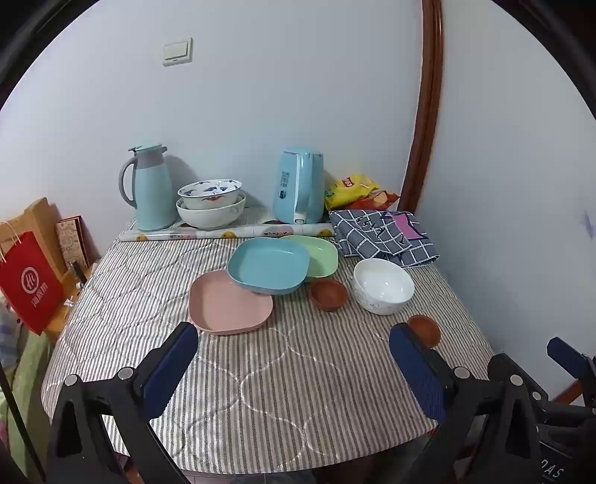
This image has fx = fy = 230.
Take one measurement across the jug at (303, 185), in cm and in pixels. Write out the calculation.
True size ≈ 12.8 cm
Edges: (276, 185), (323, 185)
Apparent size = 323 - 276 = 47 px
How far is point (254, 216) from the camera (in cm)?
67.0
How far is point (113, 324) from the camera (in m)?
0.318
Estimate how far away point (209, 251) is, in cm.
51.9
